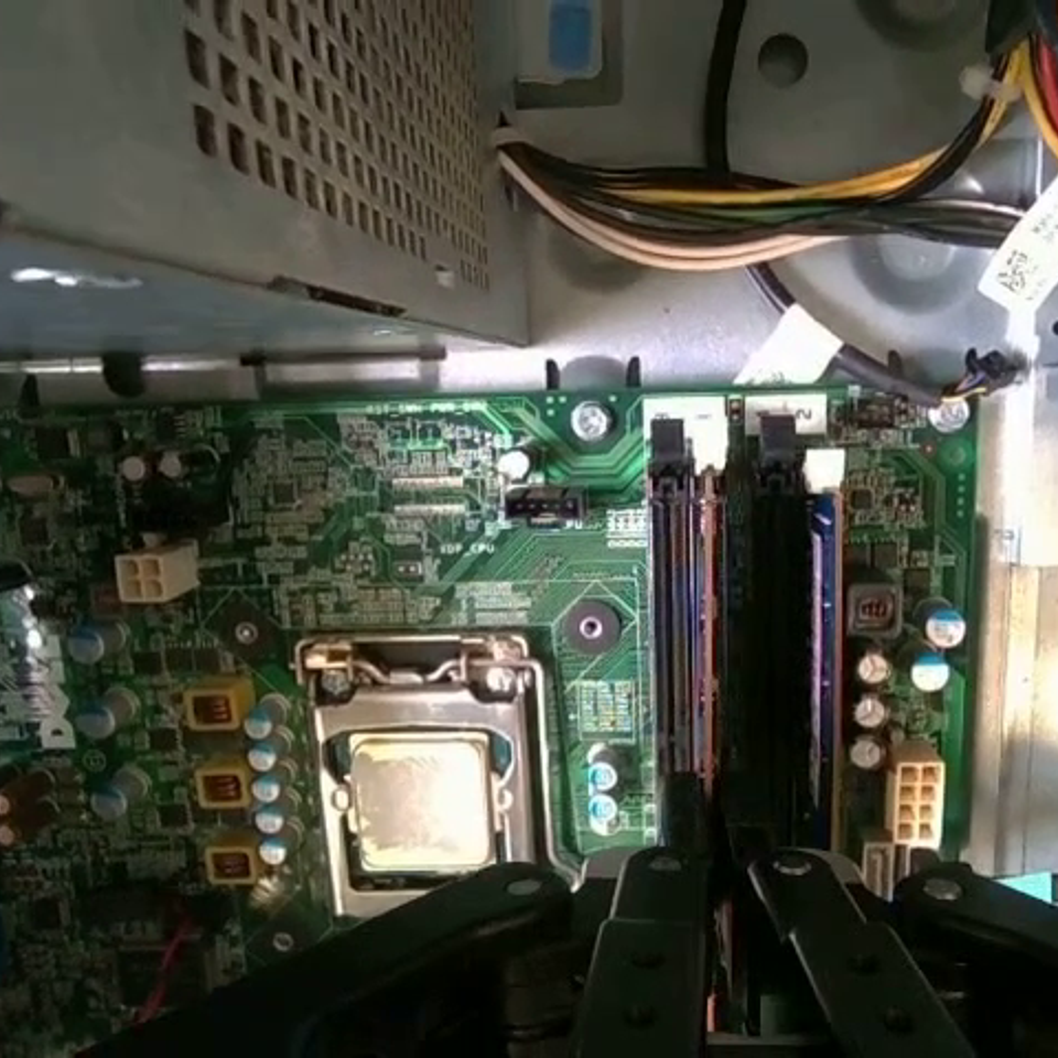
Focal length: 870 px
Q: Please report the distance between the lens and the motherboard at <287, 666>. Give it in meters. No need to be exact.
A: 0.19 meters.
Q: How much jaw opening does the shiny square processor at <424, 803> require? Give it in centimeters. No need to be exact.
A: 3 centimeters.
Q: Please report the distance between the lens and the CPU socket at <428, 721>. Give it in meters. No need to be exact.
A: 0.19 meters.
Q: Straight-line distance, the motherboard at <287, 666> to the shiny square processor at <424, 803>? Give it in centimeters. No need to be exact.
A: 4 centimeters.
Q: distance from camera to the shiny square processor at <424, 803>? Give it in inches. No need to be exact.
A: 7 inches.
